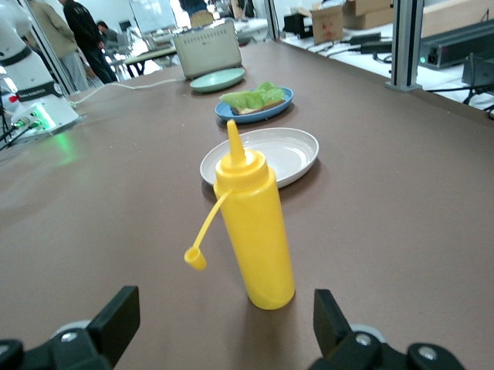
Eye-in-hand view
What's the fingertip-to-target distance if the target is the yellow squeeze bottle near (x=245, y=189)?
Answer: Roughly 73 mm
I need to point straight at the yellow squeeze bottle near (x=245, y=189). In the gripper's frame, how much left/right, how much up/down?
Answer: 9 mm right, then 52 mm up
